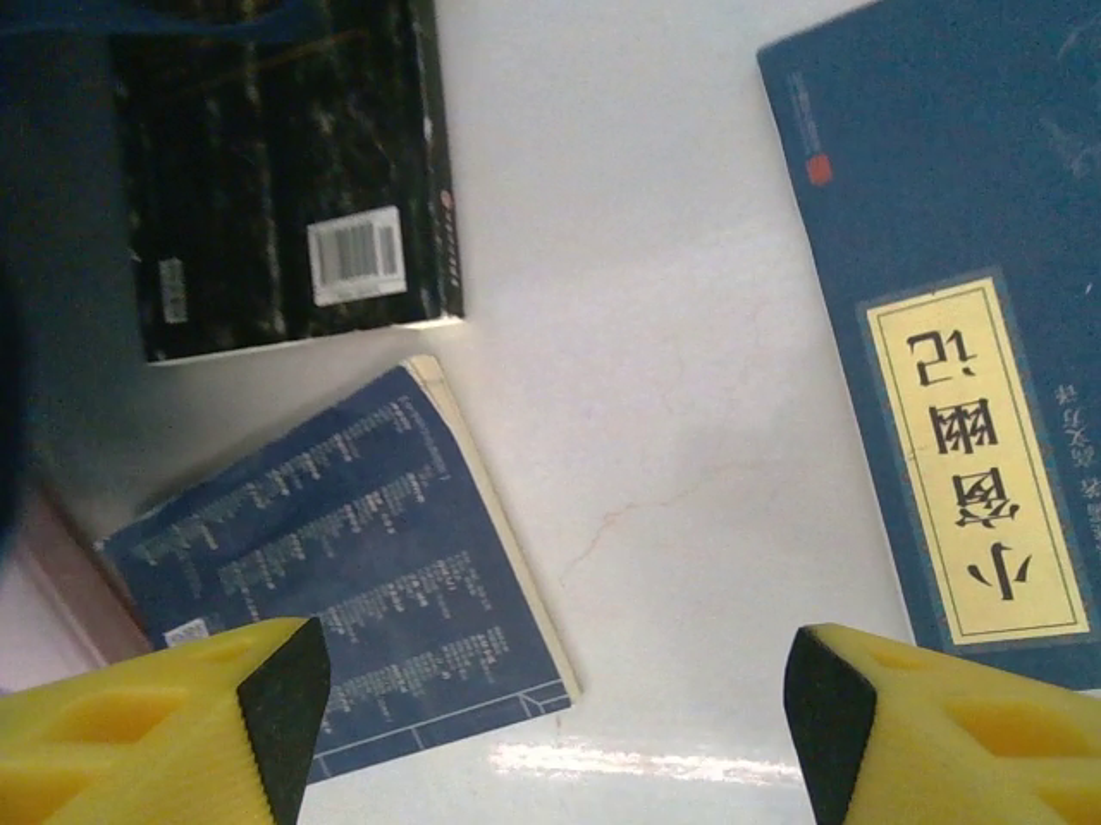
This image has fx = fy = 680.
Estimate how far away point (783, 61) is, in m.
0.187
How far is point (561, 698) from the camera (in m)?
0.229
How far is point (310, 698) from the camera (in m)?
0.090
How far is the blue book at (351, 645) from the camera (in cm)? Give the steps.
Physical size ≈ 13.0 cm
Edge pixels: (262, 445), (401, 756)
Size in the image = √((401 - 262)² + (756 - 445)²) = 341 px
Depth = focal length · physical size / size in the image = 680 · 13.0 / 341 = 25.9 cm
